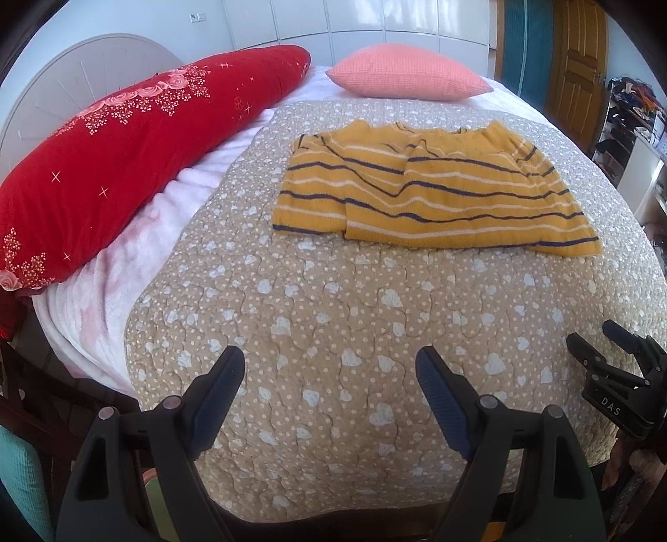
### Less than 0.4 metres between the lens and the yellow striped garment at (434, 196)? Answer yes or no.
Yes

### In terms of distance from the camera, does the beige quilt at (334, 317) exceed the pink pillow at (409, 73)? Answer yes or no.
No

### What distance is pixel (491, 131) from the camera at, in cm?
28.8 centimetres

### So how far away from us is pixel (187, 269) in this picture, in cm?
25.2 centimetres

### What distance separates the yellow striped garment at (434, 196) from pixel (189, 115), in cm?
43.0 centimetres

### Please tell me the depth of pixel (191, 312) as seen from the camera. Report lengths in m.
0.214 metres

